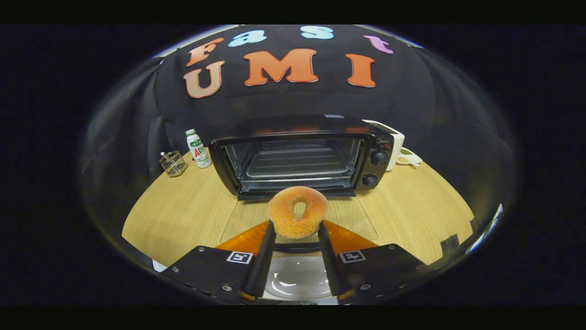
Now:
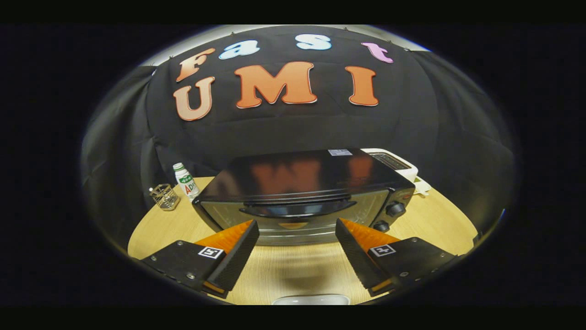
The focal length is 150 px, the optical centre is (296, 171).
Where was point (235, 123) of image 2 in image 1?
[242, 99]
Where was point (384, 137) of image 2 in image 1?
[381, 114]
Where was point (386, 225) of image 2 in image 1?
[374, 178]
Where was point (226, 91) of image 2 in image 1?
[235, 72]
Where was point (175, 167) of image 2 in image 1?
[187, 132]
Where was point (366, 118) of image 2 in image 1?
[364, 97]
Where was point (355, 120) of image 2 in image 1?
[353, 99]
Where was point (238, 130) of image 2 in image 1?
[245, 105]
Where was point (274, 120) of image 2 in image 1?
[278, 95]
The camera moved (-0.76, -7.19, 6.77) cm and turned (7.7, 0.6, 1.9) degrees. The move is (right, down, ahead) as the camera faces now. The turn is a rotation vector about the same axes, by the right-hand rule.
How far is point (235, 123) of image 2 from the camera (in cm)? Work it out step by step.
In image 1: (242, 99)
Lens distortion: too large to triangulate
Depth by eye ≈ 71.7 cm
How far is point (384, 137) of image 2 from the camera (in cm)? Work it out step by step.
In image 1: (381, 114)
Lens distortion: too large to triangulate
Depth by eye ≈ 76.6 cm
